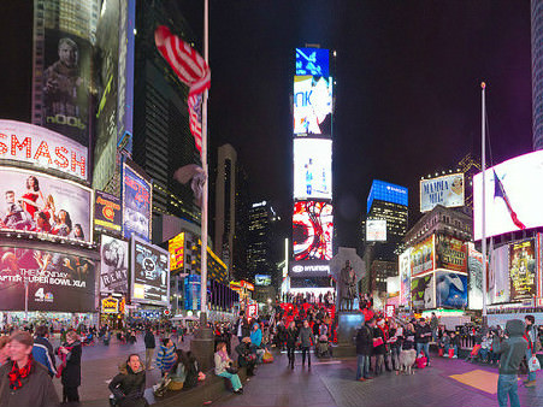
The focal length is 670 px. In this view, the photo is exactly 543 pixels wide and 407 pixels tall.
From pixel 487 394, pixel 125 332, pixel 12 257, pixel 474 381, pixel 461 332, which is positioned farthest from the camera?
pixel 12 257

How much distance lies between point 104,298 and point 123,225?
9.25m

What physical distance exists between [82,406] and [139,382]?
11.4 ft

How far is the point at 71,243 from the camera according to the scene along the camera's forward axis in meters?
69.2

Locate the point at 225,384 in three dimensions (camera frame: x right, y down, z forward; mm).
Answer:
(-1070, 4276, 15834)

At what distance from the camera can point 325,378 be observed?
18.8 metres

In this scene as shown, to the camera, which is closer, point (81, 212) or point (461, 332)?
point (461, 332)

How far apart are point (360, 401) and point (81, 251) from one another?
6091cm

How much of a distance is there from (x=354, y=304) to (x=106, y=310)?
3895 centimetres

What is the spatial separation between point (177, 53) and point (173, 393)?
877cm

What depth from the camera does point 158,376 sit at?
67.3ft

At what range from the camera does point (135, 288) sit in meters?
73.0

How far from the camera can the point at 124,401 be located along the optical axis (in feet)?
33.4

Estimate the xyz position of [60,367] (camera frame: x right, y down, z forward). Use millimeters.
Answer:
(-3789, 2964, 12268)

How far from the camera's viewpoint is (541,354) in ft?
69.4

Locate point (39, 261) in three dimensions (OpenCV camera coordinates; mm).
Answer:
(-22326, 5625, 65651)

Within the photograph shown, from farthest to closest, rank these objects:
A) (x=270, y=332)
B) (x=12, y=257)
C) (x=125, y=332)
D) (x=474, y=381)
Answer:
(x=12, y=257)
(x=125, y=332)
(x=270, y=332)
(x=474, y=381)

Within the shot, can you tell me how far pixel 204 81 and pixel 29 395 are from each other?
14039 millimetres

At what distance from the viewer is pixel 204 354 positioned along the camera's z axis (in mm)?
17105

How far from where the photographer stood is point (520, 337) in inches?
391

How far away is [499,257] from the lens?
69.6 metres

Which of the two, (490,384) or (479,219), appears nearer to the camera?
(490,384)

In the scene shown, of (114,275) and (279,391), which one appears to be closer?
(279,391)
